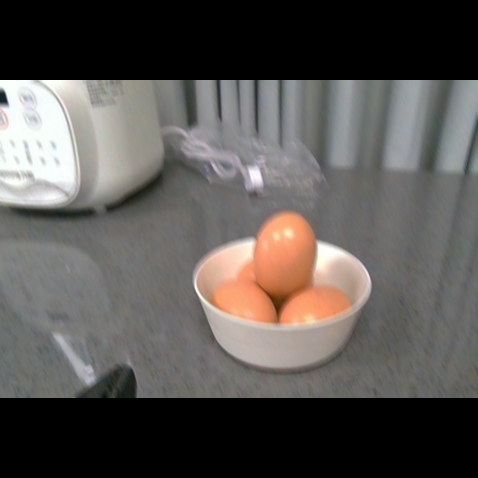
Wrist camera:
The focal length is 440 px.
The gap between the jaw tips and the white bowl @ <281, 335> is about 5.8in.
